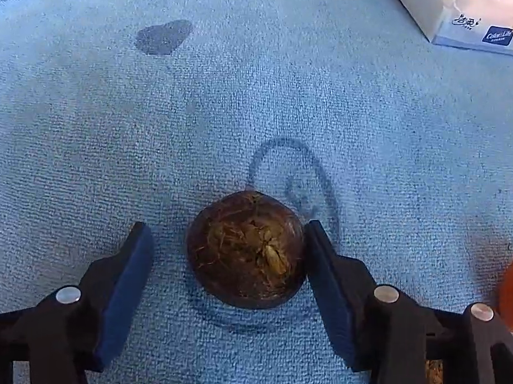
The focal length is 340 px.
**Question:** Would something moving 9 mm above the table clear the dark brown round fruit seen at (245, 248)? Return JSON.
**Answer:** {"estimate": false}

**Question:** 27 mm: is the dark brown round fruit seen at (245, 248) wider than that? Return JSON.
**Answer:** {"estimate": true}

